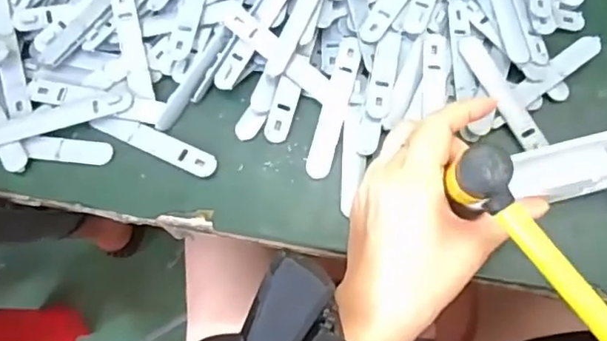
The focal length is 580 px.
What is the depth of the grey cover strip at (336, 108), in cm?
37.2
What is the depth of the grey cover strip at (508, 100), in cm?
37.1
